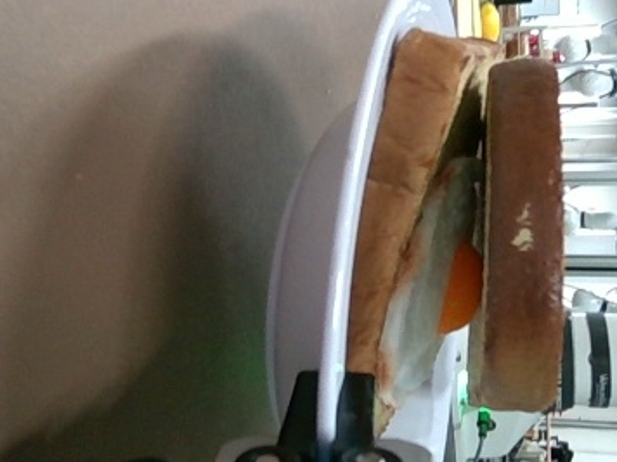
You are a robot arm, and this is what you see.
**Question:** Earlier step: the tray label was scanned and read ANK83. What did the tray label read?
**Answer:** ANK83

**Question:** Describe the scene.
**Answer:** The view is turned sideways and shows a white dish holding two thick slices of bread with a fried egg between them. Black gripper fingers are at the dish's rim, over a plain brownish surface. Behind is a bright, cluttered room with white equipment.

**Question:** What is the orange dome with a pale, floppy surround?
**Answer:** A fried egg, possibly a toy

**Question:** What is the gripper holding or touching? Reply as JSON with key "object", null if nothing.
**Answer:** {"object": "rim of the white dish"}

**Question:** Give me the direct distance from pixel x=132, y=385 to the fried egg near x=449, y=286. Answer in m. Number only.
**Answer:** 0.082

